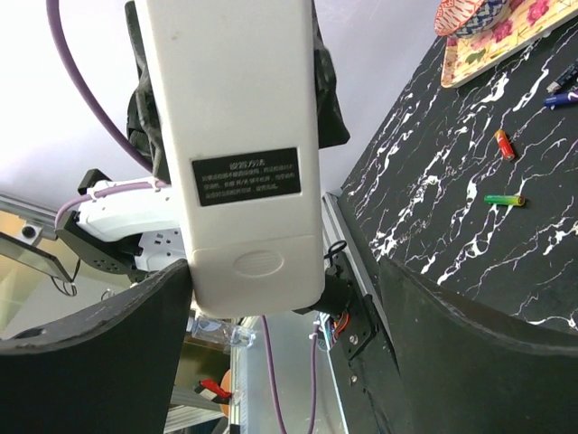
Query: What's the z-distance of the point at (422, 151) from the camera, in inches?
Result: 21.9 inches.
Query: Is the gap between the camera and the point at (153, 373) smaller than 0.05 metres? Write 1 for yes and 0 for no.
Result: 0
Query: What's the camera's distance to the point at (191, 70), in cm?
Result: 11.0 centimetres.
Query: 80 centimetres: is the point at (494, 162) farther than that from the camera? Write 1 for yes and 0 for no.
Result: 0
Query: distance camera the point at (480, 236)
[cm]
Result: 40.2 centimetres.
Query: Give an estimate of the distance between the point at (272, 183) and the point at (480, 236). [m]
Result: 0.355 metres.
